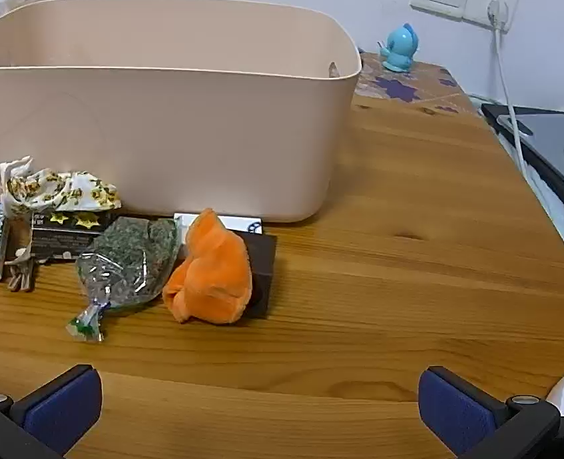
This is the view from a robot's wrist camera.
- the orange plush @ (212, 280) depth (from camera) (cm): 25.8
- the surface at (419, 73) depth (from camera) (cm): 69.6
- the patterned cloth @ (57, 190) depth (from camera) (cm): 28.3
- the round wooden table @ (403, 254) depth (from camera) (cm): 35.0
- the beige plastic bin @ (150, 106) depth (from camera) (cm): 27.8
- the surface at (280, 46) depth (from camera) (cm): 44.9
